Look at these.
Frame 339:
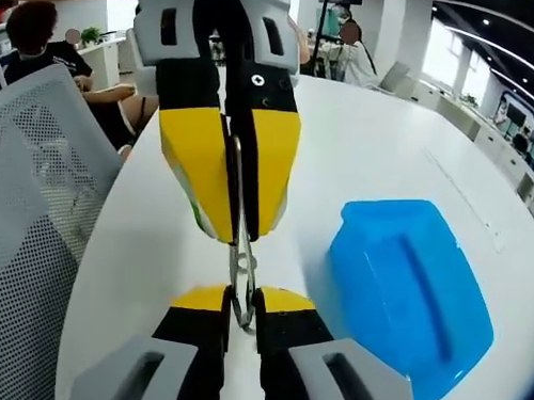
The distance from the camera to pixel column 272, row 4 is 8.5 centimeters.
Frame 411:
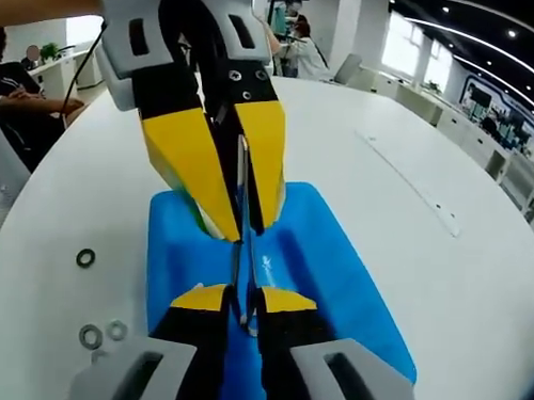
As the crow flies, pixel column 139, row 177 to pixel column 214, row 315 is 20.6 centimeters.
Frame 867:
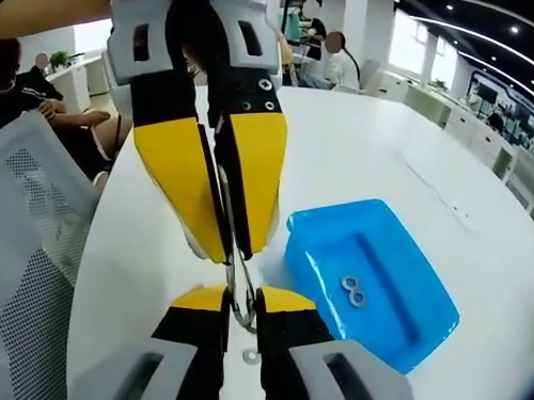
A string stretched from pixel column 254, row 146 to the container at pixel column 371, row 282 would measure 21.0 centimeters.
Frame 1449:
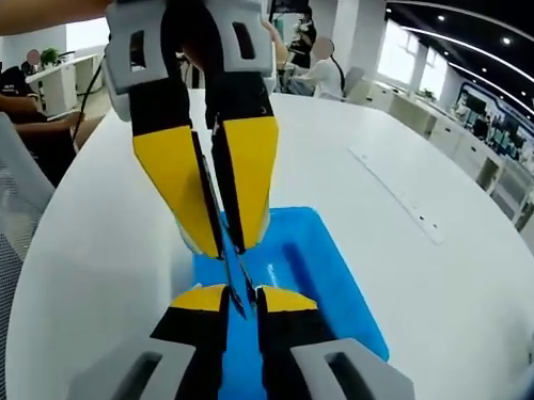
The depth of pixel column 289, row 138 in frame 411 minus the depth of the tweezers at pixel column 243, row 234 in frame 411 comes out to 27.0 centimeters.
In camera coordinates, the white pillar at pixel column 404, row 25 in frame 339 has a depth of 246.3 centimeters.
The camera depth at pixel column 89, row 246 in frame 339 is 15.2 centimeters.
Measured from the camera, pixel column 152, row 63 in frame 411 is 6.3 centimeters away.
